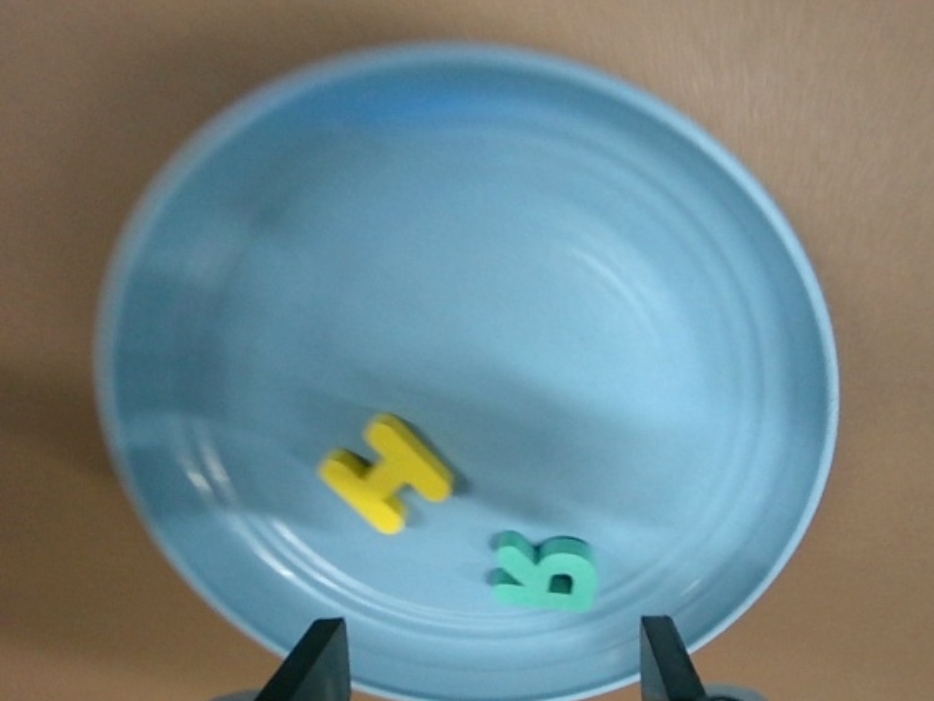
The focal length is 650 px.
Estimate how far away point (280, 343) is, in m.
0.185
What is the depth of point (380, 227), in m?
0.171
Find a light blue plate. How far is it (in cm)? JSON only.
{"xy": [483, 245], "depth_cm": 17.3}
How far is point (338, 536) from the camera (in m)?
0.212
